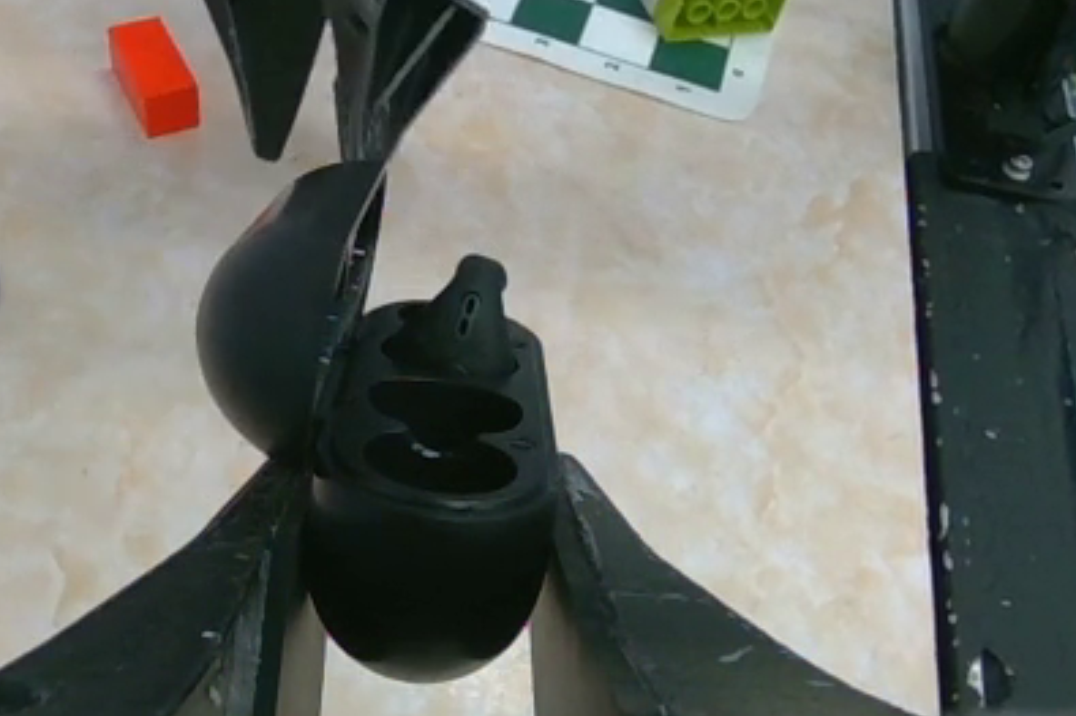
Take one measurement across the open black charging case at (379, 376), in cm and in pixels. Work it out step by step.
Physical size: about 5.6 cm
Endpoints: (288, 188), (508, 644)
Apparent size = sqrt((508 - 288)^2 + (644 - 188)^2) = 506 px
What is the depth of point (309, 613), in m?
0.116
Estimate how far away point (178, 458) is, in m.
0.435
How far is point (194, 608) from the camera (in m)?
0.092
